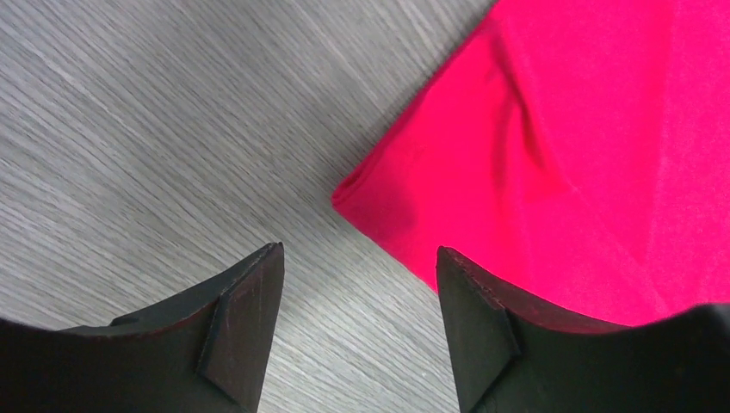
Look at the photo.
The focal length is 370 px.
Operator: Estimate how far from the lens the spot at pixel (489,390) is.
Robot: 88 mm from the camera.
Operator: please estimate depth for the spot at pixel (223,200)
Robot: Approximately 155 mm.
Operator: farther from camera: the spot at pixel (235,335) than the spot at pixel (209,253)? (Y/N)
Robot: N
